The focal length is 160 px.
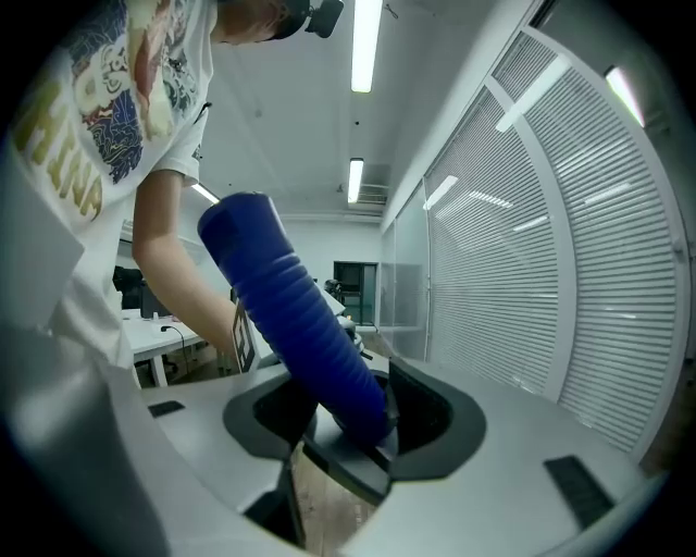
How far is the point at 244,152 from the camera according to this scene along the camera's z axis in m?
2.38

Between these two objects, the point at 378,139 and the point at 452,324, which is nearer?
the point at 452,324

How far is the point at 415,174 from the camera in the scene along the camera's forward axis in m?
1.88

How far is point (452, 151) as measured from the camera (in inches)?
42.81

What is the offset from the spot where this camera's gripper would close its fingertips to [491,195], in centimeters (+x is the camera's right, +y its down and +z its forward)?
(87.2, -57.5, 66.9)

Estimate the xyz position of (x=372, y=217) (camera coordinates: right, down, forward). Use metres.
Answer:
(0.517, -1.577, 4.017)

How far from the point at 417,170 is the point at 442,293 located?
1.61 m

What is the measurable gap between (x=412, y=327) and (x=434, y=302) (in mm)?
618

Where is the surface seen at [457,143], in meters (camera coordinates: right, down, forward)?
(0.883, -1.143, 1.002)

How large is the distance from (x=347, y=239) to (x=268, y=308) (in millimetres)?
4400

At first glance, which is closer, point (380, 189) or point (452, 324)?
point (452, 324)

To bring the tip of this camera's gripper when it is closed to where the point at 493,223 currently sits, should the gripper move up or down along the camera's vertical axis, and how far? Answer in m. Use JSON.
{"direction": "up", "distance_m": 0.390}

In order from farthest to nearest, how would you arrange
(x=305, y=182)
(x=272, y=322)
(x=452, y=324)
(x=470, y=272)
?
(x=305, y=182) > (x=452, y=324) > (x=470, y=272) > (x=272, y=322)

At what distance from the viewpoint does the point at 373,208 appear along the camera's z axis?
154.82 inches

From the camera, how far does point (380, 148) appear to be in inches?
105.91

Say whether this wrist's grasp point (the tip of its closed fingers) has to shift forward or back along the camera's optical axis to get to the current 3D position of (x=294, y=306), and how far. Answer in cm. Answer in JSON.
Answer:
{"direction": "back", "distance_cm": 4.3}

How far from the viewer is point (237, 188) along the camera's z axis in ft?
11.15

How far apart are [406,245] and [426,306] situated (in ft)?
3.49

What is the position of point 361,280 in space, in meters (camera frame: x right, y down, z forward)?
(0.263, 0.036, 4.569)

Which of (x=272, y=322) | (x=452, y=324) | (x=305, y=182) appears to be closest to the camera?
(x=272, y=322)

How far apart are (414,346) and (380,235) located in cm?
321.8

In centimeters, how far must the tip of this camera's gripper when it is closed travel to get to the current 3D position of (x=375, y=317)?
451.4

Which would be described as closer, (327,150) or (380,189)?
(327,150)

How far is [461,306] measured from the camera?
1.10 metres

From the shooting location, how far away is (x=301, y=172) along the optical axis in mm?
3206

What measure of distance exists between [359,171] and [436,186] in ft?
4.45

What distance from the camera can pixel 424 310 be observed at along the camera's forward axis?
67.12 inches
